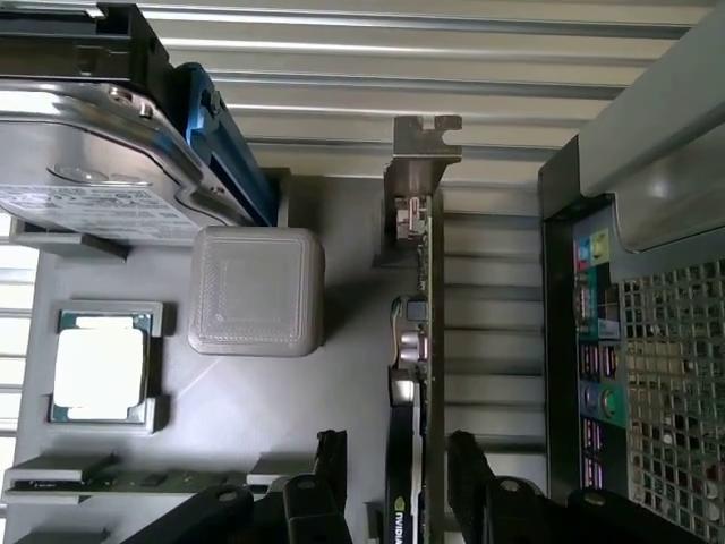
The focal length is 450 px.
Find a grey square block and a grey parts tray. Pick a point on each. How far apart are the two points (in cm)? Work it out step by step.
Grey square block: pixel (255, 290), depth ≈ 9.6 cm
Grey parts tray: pixel (339, 374), depth ≈ 23.2 cm
Gap in the image plane ≈ 4.9 cm
Depth gap = 23.2 - 9.6 = 13.6 cm
Straight-line distance = sqrt(gap in the image plane^2 + depth gap^2) = sqrt(4.9^2 + 13.6^2) = 14.5 cm
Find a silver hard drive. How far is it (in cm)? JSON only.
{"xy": [92, 169], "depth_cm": 12.8}
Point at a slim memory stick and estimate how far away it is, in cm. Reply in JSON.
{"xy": [126, 481], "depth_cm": 21.1}
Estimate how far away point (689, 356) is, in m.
0.148
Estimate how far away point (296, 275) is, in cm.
9.6
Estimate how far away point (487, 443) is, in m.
0.233
